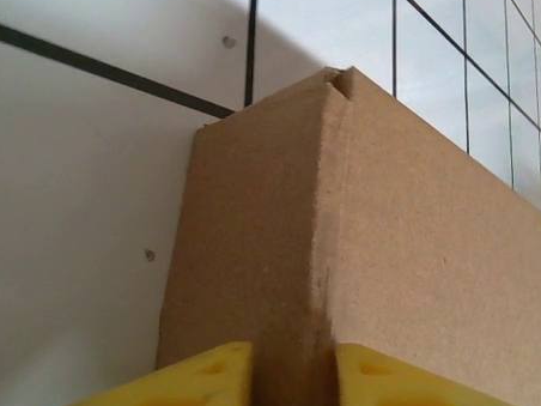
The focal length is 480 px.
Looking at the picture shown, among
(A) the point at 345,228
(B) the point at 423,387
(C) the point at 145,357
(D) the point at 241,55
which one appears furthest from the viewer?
(D) the point at 241,55

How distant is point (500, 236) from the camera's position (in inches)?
6.19

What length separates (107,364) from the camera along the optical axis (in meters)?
0.112

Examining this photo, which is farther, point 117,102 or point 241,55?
point 241,55

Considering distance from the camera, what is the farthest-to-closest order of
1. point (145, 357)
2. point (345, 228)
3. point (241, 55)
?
point (241, 55) → point (145, 357) → point (345, 228)

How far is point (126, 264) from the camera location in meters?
0.118

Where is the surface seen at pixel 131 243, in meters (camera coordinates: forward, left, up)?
(0.119, 0.035, -0.010)

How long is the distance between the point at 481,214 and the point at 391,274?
0.056 m

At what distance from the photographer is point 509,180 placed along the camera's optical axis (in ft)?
1.205

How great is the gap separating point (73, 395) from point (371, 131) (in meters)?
0.090

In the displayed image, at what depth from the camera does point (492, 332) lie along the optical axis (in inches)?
5.74

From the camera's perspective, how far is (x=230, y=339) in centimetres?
10.1

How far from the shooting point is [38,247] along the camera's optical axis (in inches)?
4.04

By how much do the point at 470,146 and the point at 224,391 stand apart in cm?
28.0

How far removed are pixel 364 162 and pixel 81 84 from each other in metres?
0.069

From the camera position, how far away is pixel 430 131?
0.131 m

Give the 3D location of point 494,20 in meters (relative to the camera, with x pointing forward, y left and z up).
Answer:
(0.368, -0.179, 0.145)

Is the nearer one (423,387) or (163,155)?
(423,387)

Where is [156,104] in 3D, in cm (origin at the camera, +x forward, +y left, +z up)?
(12.7, 3.1, 2.6)

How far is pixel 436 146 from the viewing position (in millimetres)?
132

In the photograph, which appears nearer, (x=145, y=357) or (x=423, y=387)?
(x=423, y=387)

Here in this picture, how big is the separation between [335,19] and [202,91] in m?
0.086
